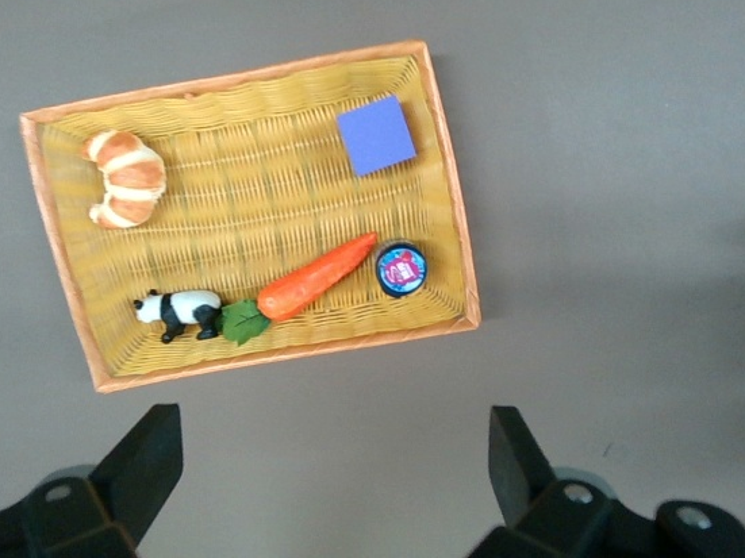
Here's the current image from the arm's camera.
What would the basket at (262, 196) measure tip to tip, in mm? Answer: 395 mm
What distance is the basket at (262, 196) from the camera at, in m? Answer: 0.558 m
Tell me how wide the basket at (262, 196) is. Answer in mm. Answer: 277 mm
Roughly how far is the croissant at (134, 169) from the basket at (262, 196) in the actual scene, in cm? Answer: 12.8 cm
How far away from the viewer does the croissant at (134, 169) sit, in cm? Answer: 50.7 cm
